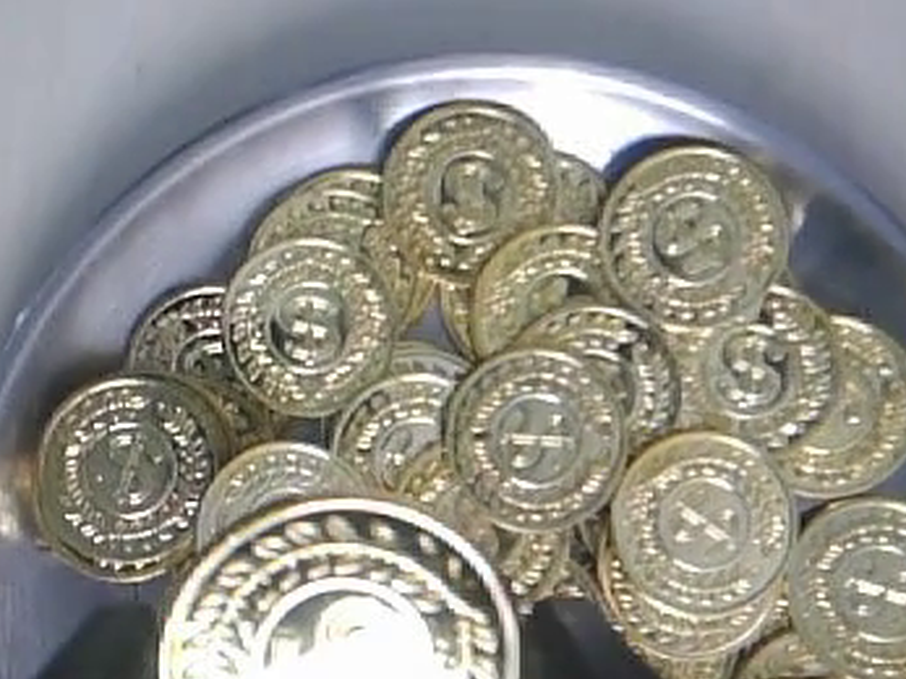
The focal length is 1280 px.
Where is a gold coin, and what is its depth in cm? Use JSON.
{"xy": [134, 445], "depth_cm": 24.1}
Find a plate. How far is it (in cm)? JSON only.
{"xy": [6, 601], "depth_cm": 24.3}
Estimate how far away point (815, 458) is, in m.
0.246
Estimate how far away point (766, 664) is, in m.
0.245
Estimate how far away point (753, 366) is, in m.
0.245
